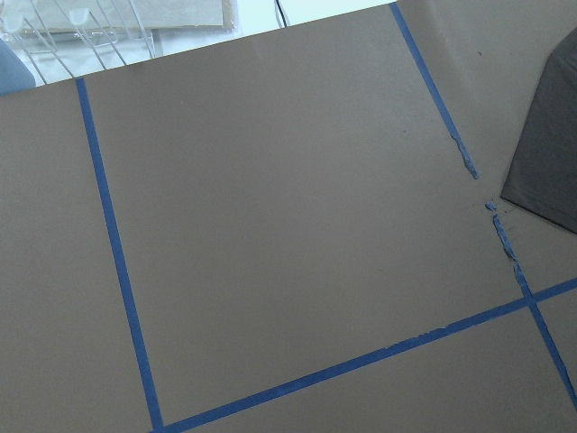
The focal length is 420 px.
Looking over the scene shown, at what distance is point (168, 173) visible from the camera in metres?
0.469

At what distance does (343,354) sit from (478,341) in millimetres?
143

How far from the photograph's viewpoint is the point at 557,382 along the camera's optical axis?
1.414 feet

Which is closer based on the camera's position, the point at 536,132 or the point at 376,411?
the point at 376,411

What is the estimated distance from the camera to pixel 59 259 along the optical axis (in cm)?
43.8

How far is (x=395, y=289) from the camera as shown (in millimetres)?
448

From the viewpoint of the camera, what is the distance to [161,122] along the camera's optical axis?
19.11 inches

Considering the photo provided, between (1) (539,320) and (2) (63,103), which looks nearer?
(1) (539,320)

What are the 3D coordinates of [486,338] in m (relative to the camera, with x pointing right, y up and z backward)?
(0.207, -0.126, -0.440)

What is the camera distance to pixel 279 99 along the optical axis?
50.2cm

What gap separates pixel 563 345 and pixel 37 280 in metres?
0.555

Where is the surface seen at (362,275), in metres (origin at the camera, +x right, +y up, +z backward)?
(0.079, -0.061, -0.451)

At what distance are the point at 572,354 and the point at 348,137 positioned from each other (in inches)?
13.19

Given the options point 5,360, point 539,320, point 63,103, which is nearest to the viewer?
point 5,360

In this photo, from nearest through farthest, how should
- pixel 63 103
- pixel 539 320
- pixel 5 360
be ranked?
1. pixel 5 360
2. pixel 539 320
3. pixel 63 103

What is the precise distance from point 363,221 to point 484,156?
17.0 cm

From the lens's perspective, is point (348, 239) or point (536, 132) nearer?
point (348, 239)

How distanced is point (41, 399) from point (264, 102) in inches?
15.29

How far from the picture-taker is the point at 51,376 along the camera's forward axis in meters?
0.407

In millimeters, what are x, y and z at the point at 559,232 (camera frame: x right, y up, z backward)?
(308, -15, -476)

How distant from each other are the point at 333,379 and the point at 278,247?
0.477 feet

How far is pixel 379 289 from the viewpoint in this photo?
0.448 meters

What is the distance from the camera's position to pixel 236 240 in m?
0.454
